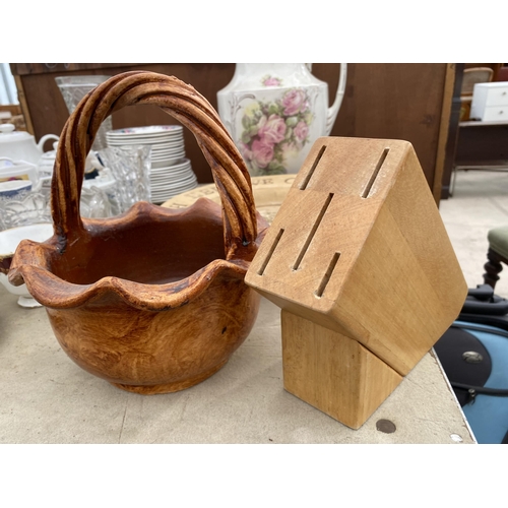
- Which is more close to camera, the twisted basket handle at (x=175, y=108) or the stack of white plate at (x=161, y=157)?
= twisted basket handle
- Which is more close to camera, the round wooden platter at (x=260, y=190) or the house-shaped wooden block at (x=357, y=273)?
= house-shaped wooden block
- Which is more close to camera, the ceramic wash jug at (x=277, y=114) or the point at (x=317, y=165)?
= point at (x=317, y=165)
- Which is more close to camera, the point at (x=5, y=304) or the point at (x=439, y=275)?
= point at (x=439, y=275)
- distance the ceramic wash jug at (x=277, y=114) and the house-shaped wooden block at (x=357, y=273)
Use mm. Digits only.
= 452
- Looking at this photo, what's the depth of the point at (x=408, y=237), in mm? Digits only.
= 484
